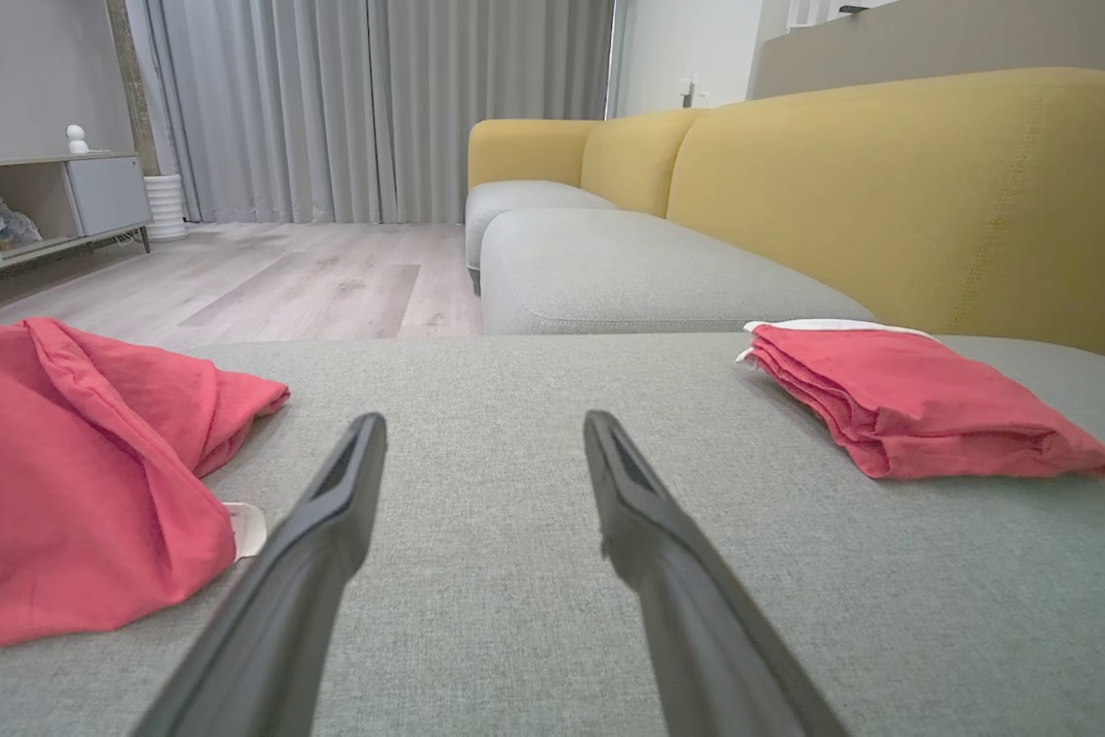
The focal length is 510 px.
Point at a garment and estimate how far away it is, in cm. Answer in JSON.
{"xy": [50, 458], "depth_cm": 20.5}
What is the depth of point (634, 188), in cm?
186.8
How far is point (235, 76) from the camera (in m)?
3.173
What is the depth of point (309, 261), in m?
2.460
